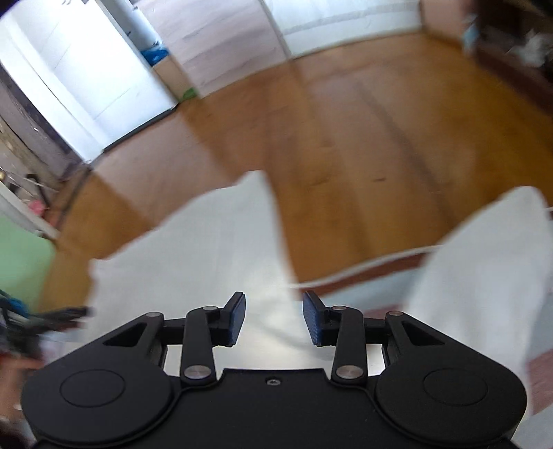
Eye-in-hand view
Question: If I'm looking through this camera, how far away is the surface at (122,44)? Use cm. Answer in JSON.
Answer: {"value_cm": 78.1}

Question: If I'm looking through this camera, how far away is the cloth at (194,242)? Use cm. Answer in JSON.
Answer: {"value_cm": 46.9}

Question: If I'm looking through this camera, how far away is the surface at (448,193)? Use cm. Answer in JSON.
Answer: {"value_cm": 33.2}

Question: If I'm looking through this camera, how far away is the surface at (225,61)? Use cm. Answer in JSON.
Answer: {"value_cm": 87.1}

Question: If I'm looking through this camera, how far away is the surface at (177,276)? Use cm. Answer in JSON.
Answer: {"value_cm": 44.0}

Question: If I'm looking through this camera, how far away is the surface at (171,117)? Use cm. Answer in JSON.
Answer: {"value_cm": 102.3}

